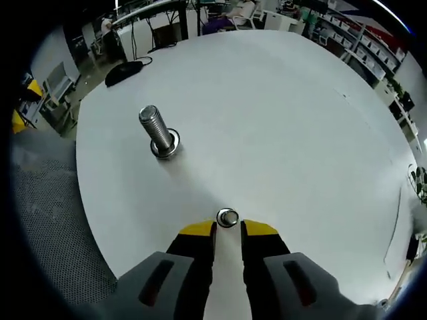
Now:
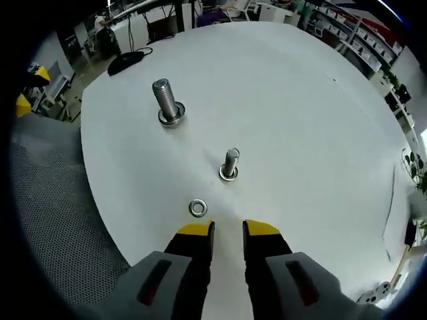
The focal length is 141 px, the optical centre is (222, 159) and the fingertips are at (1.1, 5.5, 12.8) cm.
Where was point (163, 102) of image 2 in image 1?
[154, 133]
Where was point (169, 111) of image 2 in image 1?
[162, 142]
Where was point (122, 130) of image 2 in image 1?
[115, 155]
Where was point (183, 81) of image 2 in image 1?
[182, 93]
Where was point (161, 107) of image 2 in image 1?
[152, 138]
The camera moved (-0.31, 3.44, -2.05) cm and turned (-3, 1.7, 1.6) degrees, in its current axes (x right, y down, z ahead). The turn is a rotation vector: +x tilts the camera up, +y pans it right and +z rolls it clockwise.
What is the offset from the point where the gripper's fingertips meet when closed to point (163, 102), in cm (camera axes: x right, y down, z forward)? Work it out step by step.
Match in image 1: (154, 133)
Lens distortion: too large to triangulate
Depth by eye: about 13.8 cm
Right of the camera: about -6.5 cm
Down from the camera: about -6.3 cm
Offset = (right, down, depth) - fingertips = (-6.5, -6.3, 13.8) - (1.1, 5.5, 12.8) = (-7.6, -11.8, 1.0) cm
Between the fingers? no
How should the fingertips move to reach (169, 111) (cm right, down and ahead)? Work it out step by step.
Match in image 1: (162, 142)
Lens distortion: too large to triangulate
Depth by eye: about 15.2 cm
Right of the camera: about -6.2 cm
Down from the camera: about -5.6 cm
Offset = (right, down, depth) - fingertips = (-6.2, -5.6, 15.2) - (1.1, 5.5, 12.8) = (-7.3, -11.1, 2.4) cm
Between the fingers? no
